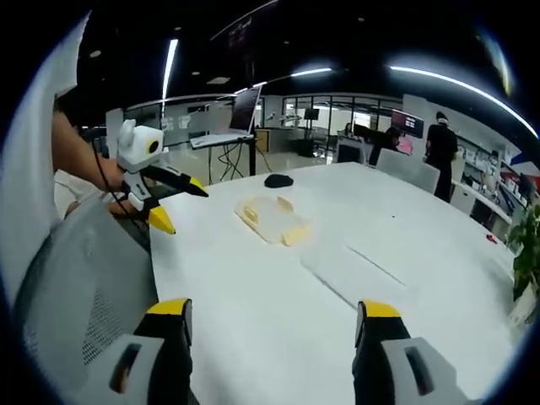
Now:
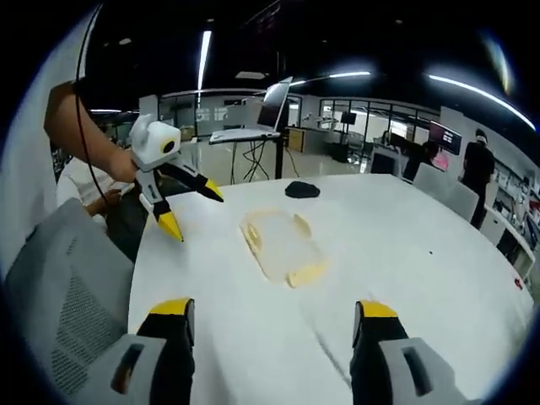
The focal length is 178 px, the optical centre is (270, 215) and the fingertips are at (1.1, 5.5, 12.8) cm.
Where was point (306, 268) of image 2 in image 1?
[295, 232]
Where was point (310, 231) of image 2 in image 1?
[292, 207]
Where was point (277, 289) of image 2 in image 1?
[277, 248]
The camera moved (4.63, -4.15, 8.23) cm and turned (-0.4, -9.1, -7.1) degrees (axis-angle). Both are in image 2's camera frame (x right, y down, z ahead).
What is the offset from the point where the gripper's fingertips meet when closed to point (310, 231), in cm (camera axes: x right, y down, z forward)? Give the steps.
Same point in image 1: (292, 207)
Lens distortion: small
Corrected for the turn = (292, 207) rotated by (0.4, 9.1, 7.1) degrees = (322, 210)
Disparity in y = 210 − 231 = -21 px
Pixels from centre = 210 − 215 = -5 px
Depth = (focal length × move down − pixels from centre × move ahead) ÷ disparity = (178 × (-4.15) − (-5) × 8.23) ÷ (-21) = (-738.7 − (-41.15)) ÷ (-21) = -697.55 ÷ (-21) = 33.2 cm
Right of the camera ≈ 7.6 cm
Down from the camera ≈ 3.1 cm
Offset = (right, down, depth) − fingertips = (7.6, 3.1, 33.2) − (1.1, 5.5, 12.8) = (6.5, -2.4, 20.4) cm
Between the fingers? no
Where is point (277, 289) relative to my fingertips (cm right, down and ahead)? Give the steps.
Same point in image 1: (277, 248)
Lens distortion: too large to triangulate
Estimated depth ≈ 23.3 cm
Right of the camera ≈ 0.9 cm
Down from the camera ≈ 10.4 cm
Offset = (right, down, depth) − fingertips = (0.9, 10.4, 23.3) − (1.1, 5.5, 12.8) = (-0.2, 4.9, 10.5) cm
Between the fingers? no
